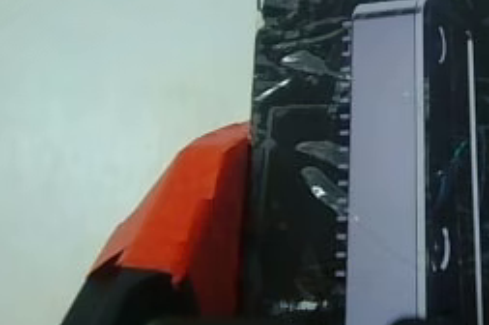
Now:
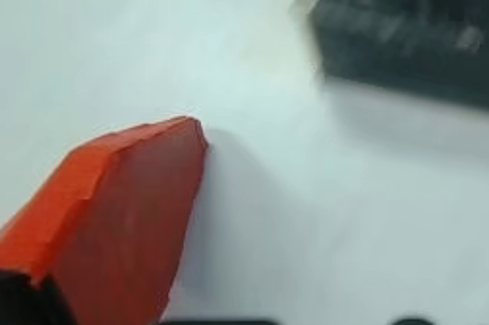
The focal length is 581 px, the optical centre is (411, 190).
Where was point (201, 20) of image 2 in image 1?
out of view
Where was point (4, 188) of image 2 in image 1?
out of view
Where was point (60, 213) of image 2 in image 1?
on the gripper
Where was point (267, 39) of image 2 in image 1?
out of view
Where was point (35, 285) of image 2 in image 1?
on the gripper
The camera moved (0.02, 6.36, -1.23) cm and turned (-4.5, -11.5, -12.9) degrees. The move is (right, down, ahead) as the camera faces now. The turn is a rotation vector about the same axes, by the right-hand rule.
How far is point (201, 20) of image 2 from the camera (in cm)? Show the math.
Match in image 1: out of view, so can't triangulate
Estimated depth: about 14.4 cm
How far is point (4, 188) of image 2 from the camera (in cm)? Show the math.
Match in image 1: out of view, so can't triangulate
Estimated depth: about 12.9 cm
